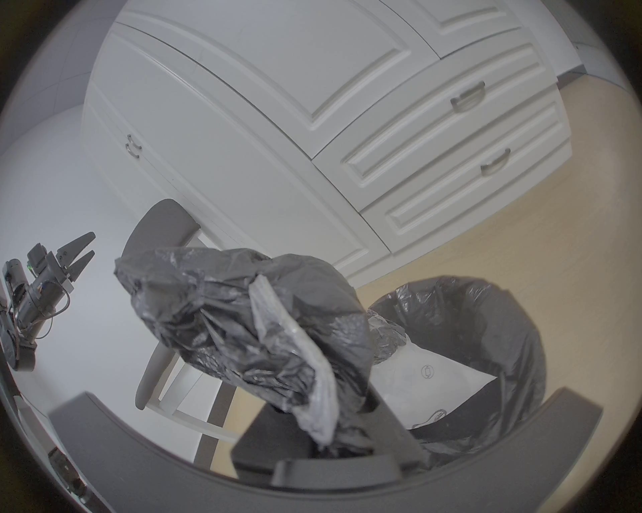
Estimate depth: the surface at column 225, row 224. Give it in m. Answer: 0.56 m
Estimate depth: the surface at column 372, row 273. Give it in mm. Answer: 607 mm
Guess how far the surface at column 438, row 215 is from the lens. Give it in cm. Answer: 42 cm
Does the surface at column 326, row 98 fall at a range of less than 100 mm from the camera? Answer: nope
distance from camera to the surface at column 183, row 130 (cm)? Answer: 35 cm
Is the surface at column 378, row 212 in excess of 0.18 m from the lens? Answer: yep
